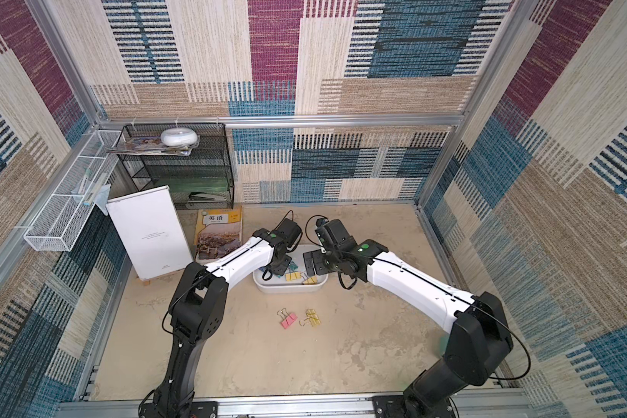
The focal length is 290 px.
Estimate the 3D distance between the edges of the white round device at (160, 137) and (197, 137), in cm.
11.1
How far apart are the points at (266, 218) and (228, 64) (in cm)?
56.4
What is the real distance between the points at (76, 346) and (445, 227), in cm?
130.8
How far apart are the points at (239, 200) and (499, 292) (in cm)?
94.8
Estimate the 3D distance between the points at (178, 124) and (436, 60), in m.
0.795
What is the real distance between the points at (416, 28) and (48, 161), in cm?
102.7
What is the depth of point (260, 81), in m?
0.872
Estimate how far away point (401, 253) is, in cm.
107.0
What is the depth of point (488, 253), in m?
0.895
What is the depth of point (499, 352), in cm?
46.5
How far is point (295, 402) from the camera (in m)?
0.785
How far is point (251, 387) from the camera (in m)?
0.794
